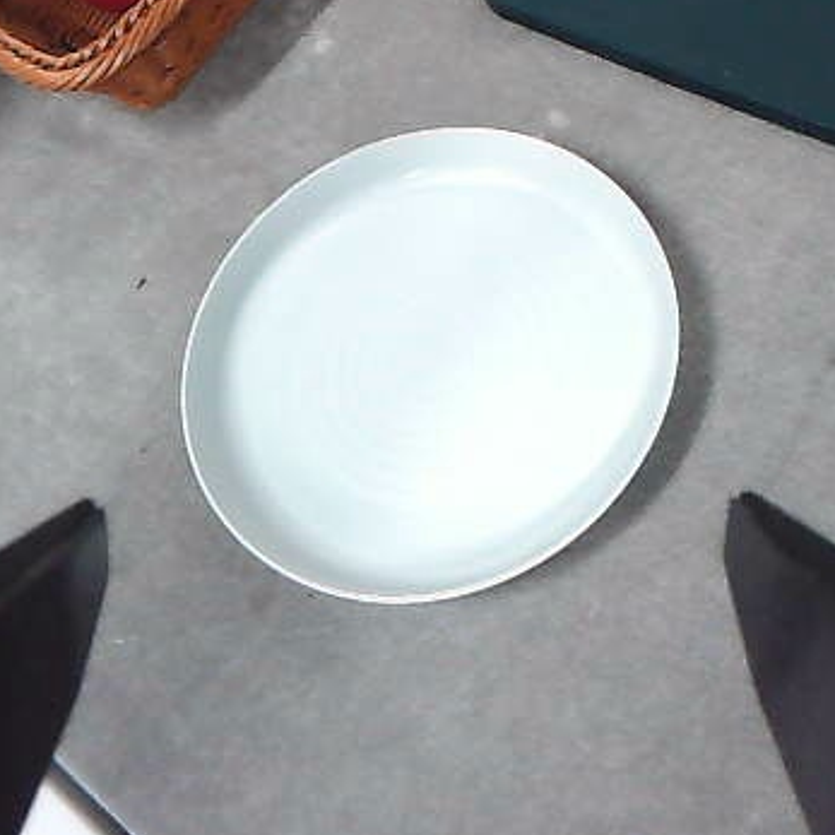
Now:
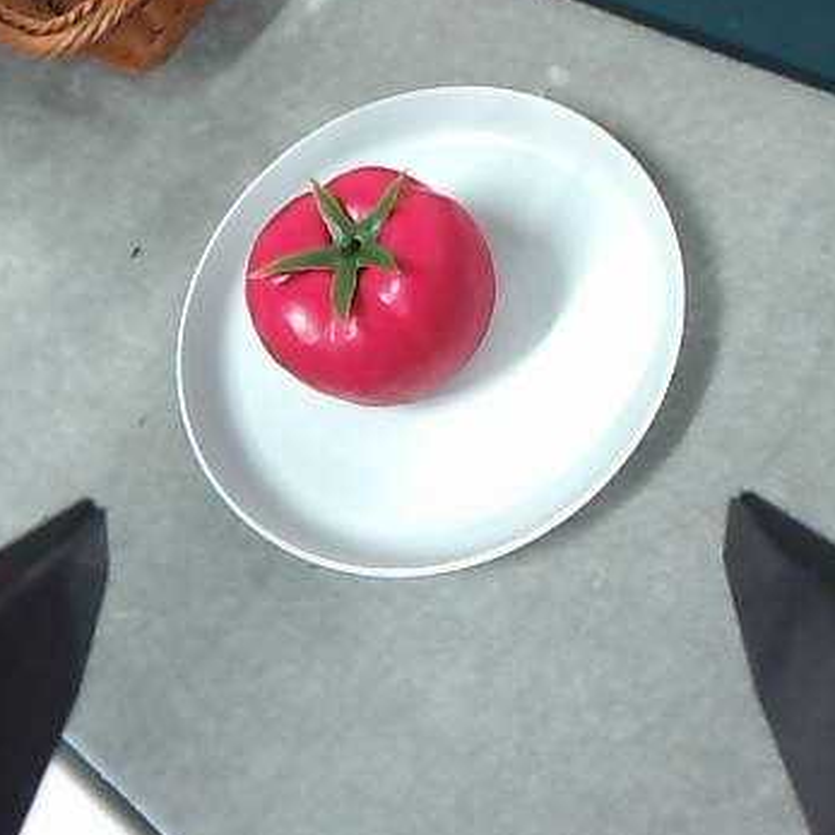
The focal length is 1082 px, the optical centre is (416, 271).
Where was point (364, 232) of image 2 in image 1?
moved
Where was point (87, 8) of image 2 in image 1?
[102, 45]
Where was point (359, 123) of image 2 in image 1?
[364, 161]
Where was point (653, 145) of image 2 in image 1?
[650, 188]
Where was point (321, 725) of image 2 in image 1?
[317, 752]
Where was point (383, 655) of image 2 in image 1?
[380, 683]
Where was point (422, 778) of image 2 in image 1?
[417, 805]
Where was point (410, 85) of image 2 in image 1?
[413, 125]
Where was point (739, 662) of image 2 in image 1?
[731, 693]
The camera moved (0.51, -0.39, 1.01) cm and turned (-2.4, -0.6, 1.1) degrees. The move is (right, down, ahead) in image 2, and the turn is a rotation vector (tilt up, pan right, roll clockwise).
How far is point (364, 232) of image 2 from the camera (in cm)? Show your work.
Same point in image 1: it moved, so can't triangulate
Estimated depth ≈ 33.2 cm
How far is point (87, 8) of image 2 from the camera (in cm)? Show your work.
Same point in image 1: (102, 45)
Lens distortion: small
With the camera's turn undone = (102, 45) rotated by (2.4, 0.6, -1.1) degrees = (107, 4)
Shift in x = 107 - 87 = 20 px
Pixels from centre = 107 - 416 = -309 px
Depth = (focal length · move right - pixels from centre · move ahead) / shift = (1082 · 0.51 - (-309) · 1.01) / 20 = (551.82 - (-312.09)) / 20 = 863.91 / 20 = 43.2 cm
